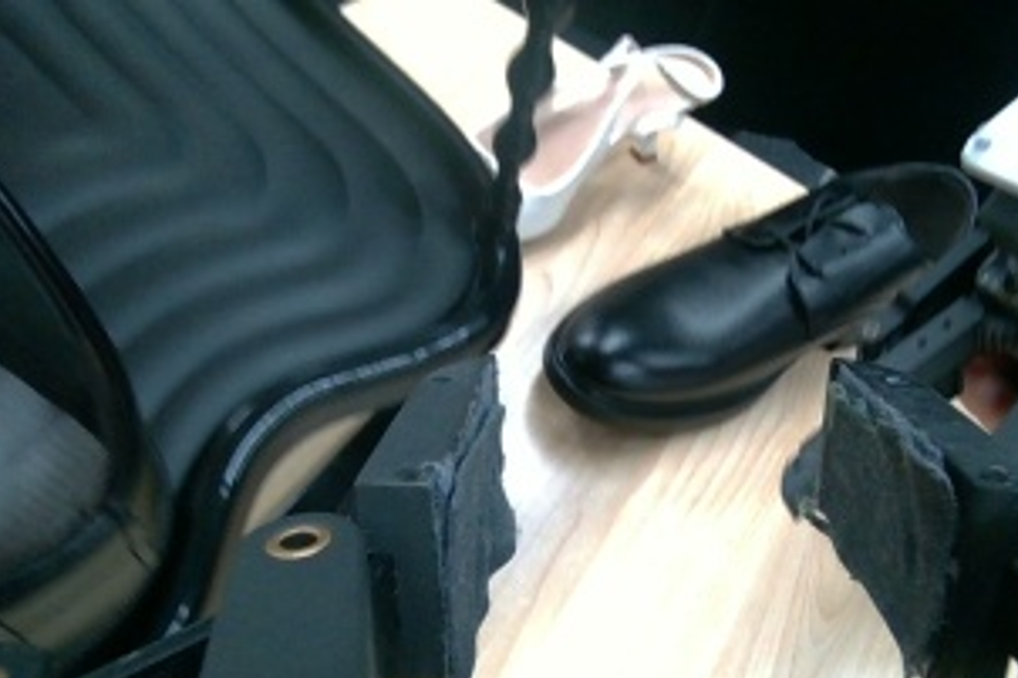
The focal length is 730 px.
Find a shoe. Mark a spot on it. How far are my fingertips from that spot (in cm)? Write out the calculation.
Where the fingertips would meet: pixel (655, 418), depth ≈ 11.2 cm
Shoe: pixel (675, 345), depth ≈ 36.6 cm
Forward = object depth - fingertip depth = 36.6 - 11.2 = 25.4 cm
Right of the fingertips ≈ 3.3 cm
Down from the fingertips ≈ -3.2 cm
Distance = sqrt(forward^2 + right^2 + down^2) = sqrt(25.4^2 + 3.3^2 + (-3.2)^2) = 25.8 cm
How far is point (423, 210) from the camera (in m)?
0.294
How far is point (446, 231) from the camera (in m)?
0.293
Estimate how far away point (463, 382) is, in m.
0.100
